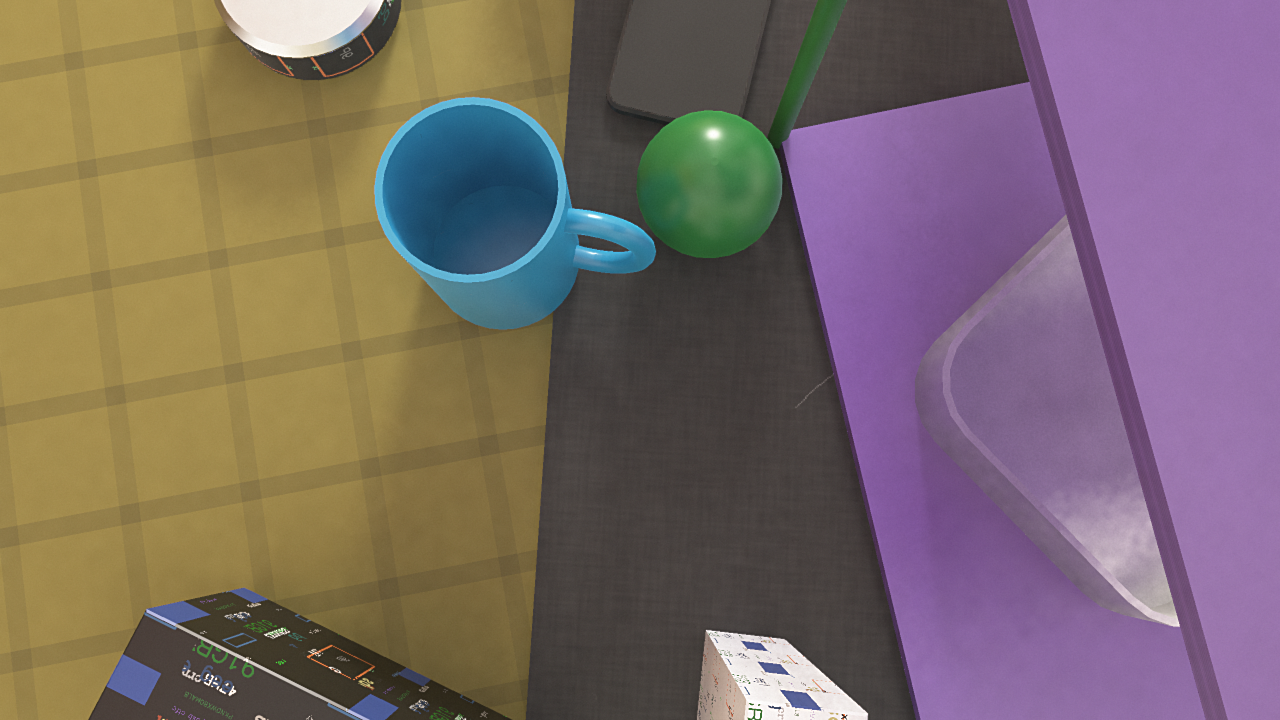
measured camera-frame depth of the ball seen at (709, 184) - 440 mm
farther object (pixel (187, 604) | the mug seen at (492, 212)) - the mug seen at (492, 212)
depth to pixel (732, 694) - 345 mm
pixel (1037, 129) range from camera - 504 mm
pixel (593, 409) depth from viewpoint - 492 mm
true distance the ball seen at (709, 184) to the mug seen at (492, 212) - 118 mm
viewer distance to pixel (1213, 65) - 225 mm
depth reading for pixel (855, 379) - 486 mm
